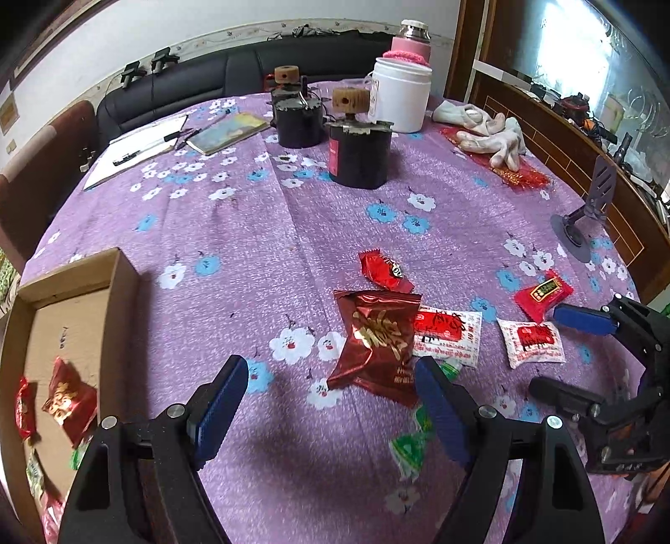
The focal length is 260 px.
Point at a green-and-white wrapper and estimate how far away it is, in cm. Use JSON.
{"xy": [411, 443], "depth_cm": 10.8}
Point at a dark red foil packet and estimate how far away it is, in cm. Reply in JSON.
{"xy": [379, 341], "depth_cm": 12.9}
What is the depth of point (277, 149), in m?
0.274
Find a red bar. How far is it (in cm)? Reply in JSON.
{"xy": [542, 295], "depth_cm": 15.6}
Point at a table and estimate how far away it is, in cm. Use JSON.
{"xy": [235, 218], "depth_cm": 20.4}
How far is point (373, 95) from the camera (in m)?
0.280
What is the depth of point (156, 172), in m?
0.263
